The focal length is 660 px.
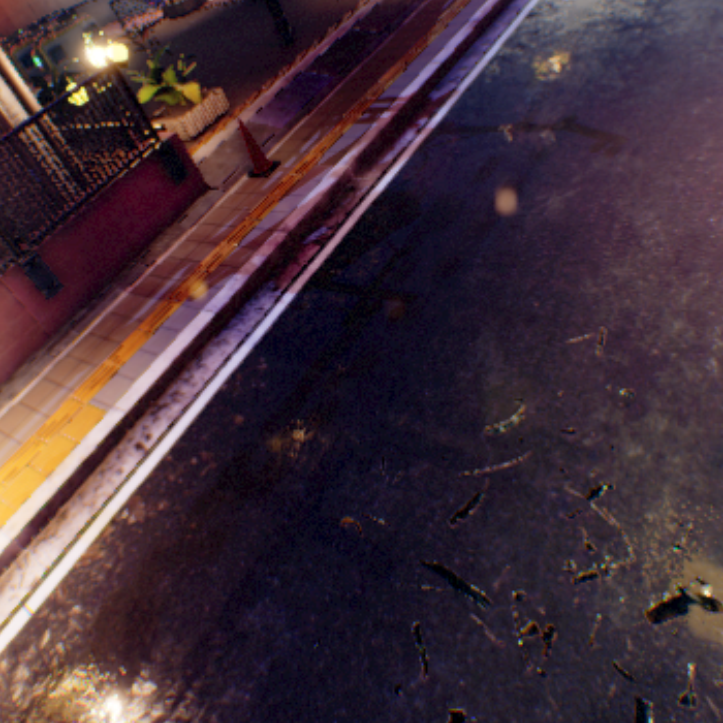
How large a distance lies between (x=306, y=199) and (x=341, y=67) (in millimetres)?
4014

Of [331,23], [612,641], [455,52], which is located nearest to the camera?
[612,641]

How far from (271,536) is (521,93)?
648 centimetres

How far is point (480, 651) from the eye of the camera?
4151 millimetres

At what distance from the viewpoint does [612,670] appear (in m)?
3.87

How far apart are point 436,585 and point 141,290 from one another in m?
5.22

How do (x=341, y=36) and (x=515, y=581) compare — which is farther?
(x=341, y=36)

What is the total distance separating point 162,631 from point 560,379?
11.2ft

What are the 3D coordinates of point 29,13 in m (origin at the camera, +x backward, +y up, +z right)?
(-23.25, 13.51, -12.91)

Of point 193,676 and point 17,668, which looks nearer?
point 193,676

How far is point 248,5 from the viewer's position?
1614 cm

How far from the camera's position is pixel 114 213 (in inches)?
319

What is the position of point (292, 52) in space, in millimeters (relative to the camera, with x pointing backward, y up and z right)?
(-11934, 5989, -1338)

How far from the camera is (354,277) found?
22.9 ft

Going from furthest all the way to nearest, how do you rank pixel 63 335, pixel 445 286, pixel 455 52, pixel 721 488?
pixel 455 52
pixel 63 335
pixel 445 286
pixel 721 488

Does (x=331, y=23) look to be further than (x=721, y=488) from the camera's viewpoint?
Yes

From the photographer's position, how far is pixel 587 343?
17.5 feet

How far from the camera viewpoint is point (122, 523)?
5.78 meters

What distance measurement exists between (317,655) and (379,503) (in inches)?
41.8

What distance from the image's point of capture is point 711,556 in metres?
4.05

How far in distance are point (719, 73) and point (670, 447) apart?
198 inches

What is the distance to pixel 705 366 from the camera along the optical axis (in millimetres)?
4842

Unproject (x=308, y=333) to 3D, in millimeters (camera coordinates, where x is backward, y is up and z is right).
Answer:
(-6614, 318, -534)
